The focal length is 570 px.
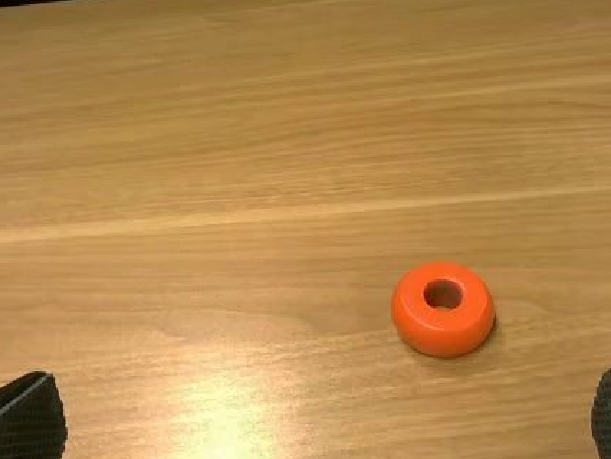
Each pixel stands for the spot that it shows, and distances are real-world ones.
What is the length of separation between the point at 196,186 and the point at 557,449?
23.4 cm

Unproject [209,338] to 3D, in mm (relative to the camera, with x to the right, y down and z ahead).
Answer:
(-44, 50, 260)

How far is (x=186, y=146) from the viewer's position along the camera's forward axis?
372 millimetres

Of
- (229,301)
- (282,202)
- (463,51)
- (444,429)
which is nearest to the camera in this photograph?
(444,429)

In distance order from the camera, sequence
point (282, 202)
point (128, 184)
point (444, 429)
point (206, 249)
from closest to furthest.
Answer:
1. point (444, 429)
2. point (206, 249)
3. point (282, 202)
4. point (128, 184)

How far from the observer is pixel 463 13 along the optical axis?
0.468m

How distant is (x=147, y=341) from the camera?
0.262 m

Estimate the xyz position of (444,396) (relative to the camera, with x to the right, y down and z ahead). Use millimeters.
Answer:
(56, 67, 226)

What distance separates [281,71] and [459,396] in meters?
0.288

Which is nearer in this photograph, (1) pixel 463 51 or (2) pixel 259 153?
(2) pixel 259 153

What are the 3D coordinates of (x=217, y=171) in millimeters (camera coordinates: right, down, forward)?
(-54, -36, 348)

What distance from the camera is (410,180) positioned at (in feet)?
1.058

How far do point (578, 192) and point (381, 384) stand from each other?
6.28 inches

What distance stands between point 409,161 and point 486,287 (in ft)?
0.382

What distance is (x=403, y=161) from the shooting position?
0.335 metres

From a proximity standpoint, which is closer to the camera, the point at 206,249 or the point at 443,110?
the point at 206,249

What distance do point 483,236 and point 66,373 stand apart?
0.209 metres

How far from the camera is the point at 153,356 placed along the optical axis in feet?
0.841

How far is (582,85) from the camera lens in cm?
37.3

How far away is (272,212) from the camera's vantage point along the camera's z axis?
31.6 cm

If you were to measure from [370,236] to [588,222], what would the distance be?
4.44 inches

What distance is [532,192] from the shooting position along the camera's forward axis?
305 mm

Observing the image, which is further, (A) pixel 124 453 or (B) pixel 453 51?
(B) pixel 453 51
